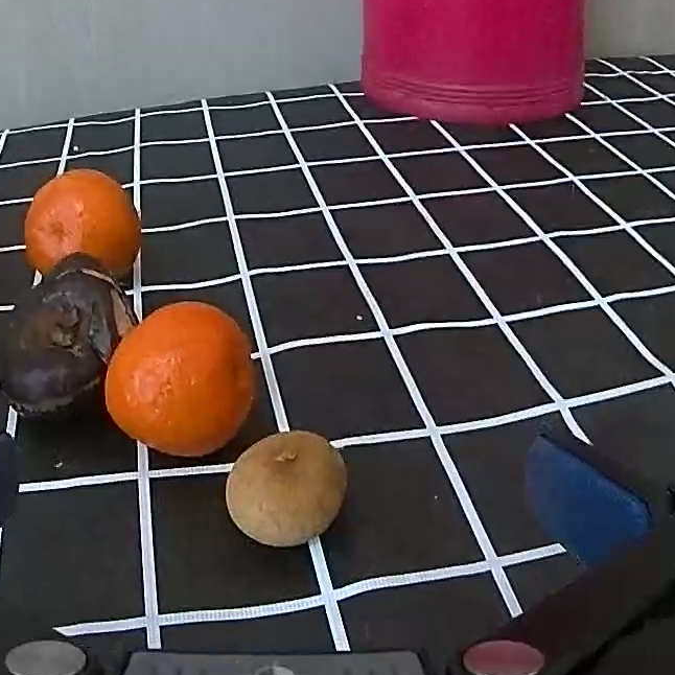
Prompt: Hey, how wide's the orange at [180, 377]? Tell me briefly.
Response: roughly 0.037 metres

